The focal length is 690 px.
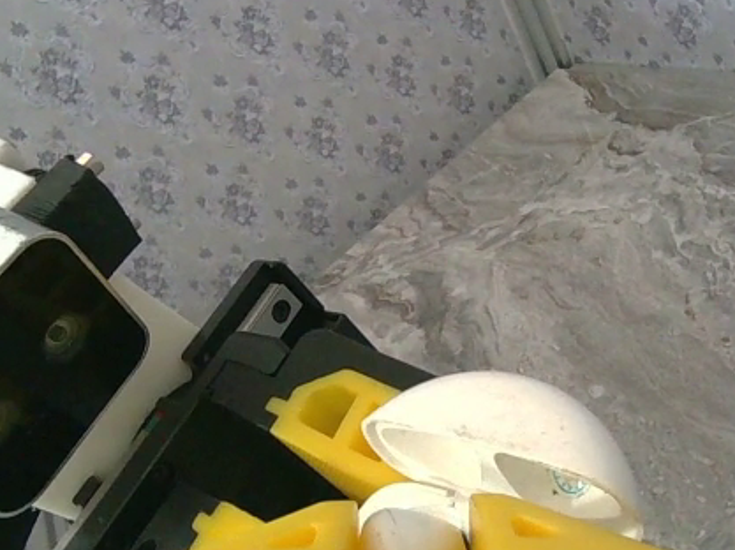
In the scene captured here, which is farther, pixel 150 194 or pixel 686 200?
pixel 150 194

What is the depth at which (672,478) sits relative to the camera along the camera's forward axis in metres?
0.368

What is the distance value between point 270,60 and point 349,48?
0.088m

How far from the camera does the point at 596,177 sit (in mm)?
600

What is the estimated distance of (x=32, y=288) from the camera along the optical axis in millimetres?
112

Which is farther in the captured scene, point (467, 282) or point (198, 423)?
point (467, 282)

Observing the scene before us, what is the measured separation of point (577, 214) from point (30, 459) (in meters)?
0.518

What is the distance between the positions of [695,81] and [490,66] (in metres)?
0.247

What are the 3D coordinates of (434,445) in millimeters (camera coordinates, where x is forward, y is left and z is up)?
(105, -10, -26)

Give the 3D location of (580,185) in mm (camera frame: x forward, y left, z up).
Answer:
(604, -190, 80)

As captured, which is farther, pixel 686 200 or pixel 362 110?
pixel 362 110

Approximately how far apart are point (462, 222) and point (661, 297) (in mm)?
231

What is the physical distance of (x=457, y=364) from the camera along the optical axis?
520 millimetres

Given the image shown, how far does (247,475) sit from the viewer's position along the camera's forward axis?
0.151 m

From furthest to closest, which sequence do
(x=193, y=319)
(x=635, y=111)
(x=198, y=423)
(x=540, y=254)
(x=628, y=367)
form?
(x=193, y=319) → (x=635, y=111) → (x=540, y=254) → (x=628, y=367) → (x=198, y=423)

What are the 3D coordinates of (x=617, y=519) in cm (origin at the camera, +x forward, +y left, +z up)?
(9.2, -3.4, -3.3)

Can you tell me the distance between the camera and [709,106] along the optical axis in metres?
0.591

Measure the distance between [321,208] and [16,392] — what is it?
2.128 ft

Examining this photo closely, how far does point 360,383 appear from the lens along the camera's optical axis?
0.441 ft

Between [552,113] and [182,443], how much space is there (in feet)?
2.149

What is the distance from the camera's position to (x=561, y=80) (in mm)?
767

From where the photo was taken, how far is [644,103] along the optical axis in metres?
0.648

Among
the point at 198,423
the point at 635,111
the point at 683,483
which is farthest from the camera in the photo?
the point at 635,111
